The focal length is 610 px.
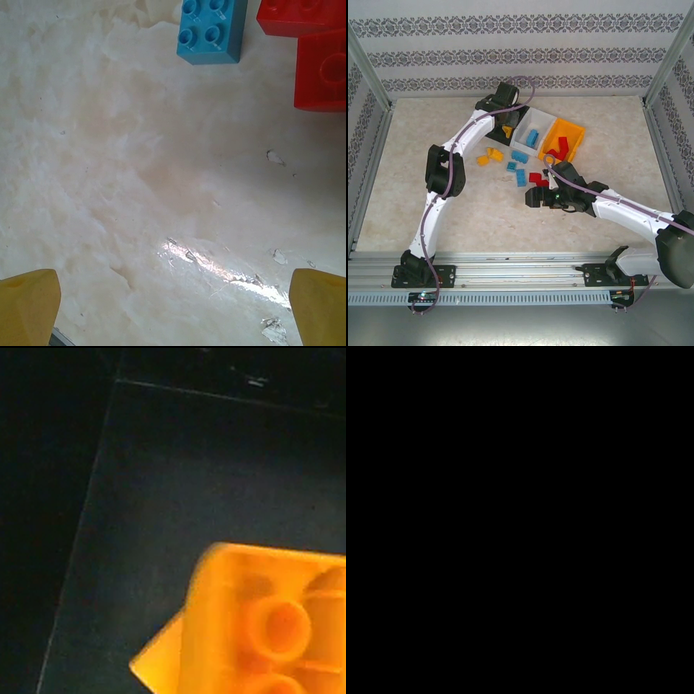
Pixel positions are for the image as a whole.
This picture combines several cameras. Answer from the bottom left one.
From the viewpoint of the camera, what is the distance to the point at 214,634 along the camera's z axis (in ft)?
0.41

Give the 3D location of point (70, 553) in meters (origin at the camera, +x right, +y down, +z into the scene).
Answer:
(-0.031, 0.010, 0.196)

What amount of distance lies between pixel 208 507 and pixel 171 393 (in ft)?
0.13

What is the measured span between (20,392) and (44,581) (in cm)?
5.8

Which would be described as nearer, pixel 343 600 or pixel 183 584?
pixel 343 600

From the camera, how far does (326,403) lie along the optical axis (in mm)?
187

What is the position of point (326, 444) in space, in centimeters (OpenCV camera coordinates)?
(4.9, -2.4, 19.2)

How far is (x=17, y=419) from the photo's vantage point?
0.15 m

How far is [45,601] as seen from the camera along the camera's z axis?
18.5 centimetres

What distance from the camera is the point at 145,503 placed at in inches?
7.80

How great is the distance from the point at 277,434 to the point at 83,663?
0.09 m

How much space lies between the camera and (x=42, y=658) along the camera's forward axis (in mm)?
190

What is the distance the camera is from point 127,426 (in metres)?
0.20

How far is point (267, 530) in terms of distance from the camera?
0.622ft

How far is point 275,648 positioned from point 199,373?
0.10 meters

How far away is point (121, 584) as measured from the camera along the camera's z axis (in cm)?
19.4

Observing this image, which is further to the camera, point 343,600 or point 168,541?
point 168,541

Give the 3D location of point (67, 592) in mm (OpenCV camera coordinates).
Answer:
(-32, 22, 196)

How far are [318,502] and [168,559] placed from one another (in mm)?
51

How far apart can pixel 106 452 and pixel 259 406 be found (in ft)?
0.17
